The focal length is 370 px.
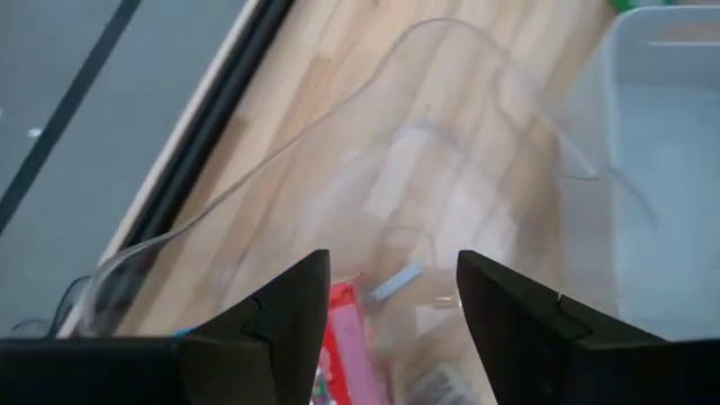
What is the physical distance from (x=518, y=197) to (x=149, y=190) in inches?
11.28

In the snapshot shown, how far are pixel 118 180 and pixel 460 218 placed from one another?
1279 mm

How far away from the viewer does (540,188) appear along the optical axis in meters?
0.279

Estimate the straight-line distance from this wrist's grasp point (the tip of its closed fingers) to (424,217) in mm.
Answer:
177

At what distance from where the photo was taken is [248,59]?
29.7 cm

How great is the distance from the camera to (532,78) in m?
0.292

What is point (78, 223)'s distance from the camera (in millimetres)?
1185

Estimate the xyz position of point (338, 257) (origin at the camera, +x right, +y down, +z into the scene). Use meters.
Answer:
(-0.019, 0.040, 0.282)

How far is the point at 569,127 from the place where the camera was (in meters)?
0.270

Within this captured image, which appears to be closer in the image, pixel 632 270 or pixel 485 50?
pixel 632 270

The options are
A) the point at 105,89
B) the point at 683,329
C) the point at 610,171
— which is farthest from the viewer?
the point at 105,89

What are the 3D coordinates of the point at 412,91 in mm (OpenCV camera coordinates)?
(40, -93, 298)

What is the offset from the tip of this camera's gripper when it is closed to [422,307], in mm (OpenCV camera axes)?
(34, 57, 163)

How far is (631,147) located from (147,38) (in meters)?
1.494

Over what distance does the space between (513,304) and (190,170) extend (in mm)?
273

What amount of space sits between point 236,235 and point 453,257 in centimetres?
17.0

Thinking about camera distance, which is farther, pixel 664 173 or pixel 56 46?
pixel 56 46

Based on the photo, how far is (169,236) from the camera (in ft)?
0.952

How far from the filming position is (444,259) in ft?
0.907

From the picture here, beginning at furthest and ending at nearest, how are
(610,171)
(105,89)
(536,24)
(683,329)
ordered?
(105,89) > (536,24) > (683,329) > (610,171)

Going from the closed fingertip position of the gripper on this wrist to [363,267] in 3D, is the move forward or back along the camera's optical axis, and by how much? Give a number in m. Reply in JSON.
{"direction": "forward", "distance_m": 0.170}

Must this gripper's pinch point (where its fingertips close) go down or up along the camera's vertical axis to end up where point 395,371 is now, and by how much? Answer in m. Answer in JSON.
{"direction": "down", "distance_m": 0.103}

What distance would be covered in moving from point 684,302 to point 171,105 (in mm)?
1373

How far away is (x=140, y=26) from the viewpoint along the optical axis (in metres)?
1.285

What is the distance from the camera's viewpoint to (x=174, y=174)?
0.283 meters

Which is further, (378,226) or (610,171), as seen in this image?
(378,226)

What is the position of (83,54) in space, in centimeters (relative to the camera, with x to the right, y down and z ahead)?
(-99.3, -53.7, 128.1)
